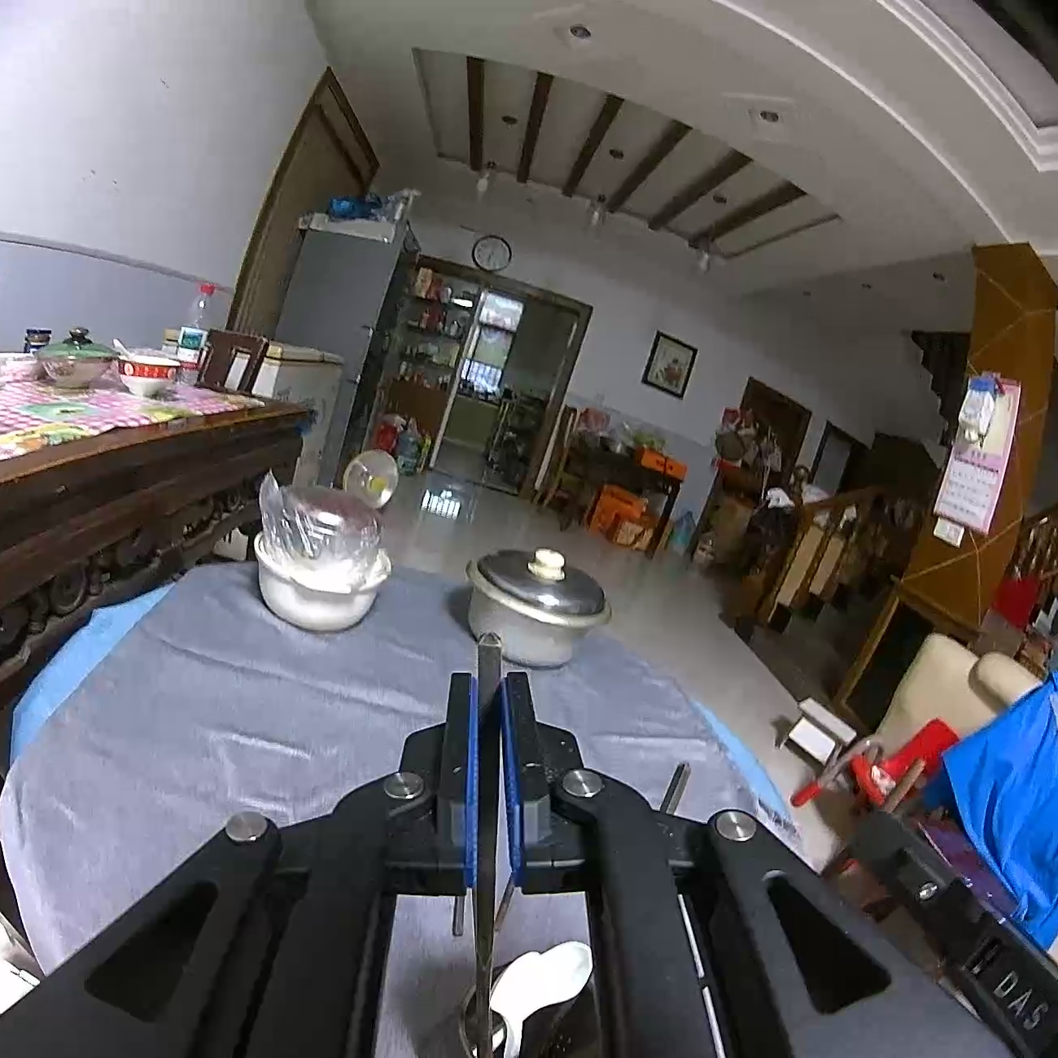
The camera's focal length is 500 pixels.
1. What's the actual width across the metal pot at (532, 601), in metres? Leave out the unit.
0.199
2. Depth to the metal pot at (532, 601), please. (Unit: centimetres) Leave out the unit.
64.6
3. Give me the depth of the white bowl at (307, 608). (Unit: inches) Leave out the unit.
22.5
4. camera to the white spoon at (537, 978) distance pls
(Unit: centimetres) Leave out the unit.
17.0
